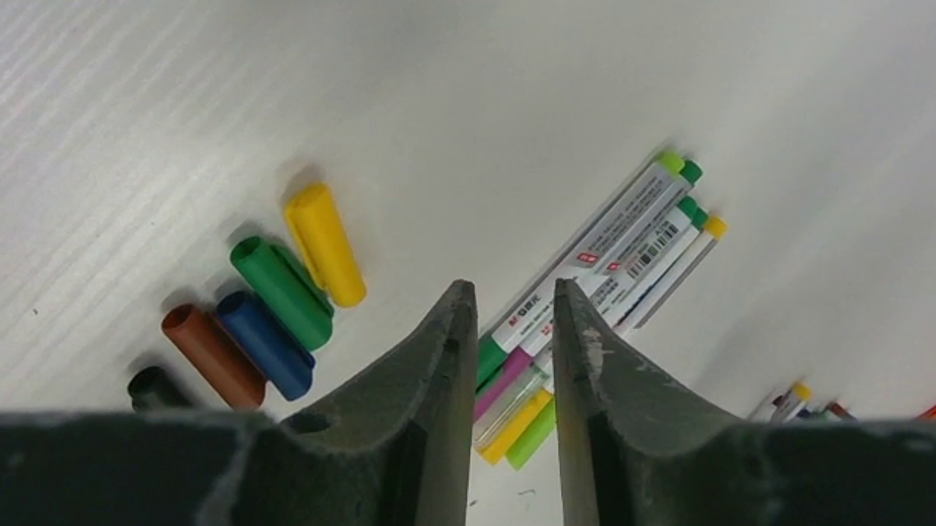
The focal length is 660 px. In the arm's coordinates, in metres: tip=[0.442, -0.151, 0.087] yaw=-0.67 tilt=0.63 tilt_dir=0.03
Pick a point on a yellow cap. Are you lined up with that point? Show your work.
Yellow cap: at (313, 220)
Where the gripper would land, going straight down: (401, 173)
Offset right in the picture: about -0.030 m
Offset up in the picture: about -0.004 m
Picture right, in the arm's axes = (cos(yaw), sin(yaw)) = (cos(-0.67), sin(-0.67)) = (0.784, -0.621)
Picture up, in the arm's axes = (-sin(yaw), cos(yaw)) = (0.621, 0.784)
Move = offset right * picture right + offset up * picture up = -0.030 * (0.784, -0.621) + (-0.004) * (0.621, 0.784) = (-0.026, 0.015) m
Goal = tip + move = (0.442, -0.151) + (-0.026, 0.015) = (0.416, -0.136) m
Length of the move = sqrt((-0.026)^2 + 0.015^2) = 0.030 m
Lined up (within 0.02 m)? 0.030 >= 0.02, so no
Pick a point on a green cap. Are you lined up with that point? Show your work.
Green cap: at (537, 432)
Where the gripper would land, going straight down: (401, 173)
Offset right in the picture: about 0.045 m
Offset up in the picture: about -0.130 m
Picture right, in the arm's axes = (cos(yaw), sin(yaw)) = (cos(-0.67), sin(-0.67)) = (0.784, -0.621)
Picture up, in the arm's axes = (-sin(yaw), cos(yaw)) = (0.621, 0.784)
Move = offset right * picture right + offset up * picture up = 0.045 * (0.784, -0.621) + (-0.130) * (0.621, 0.784) = (-0.045, -0.130) m
Goal = tip + move = (0.442, -0.151) + (-0.045, -0.130) = (0.397, -0.281) m
Length of the move = sqrt((-0.045)^2 + (-0.130)^2) = 0.138 m
Lined up (within 0.02 m)? 0.138 >= 0.02, so no
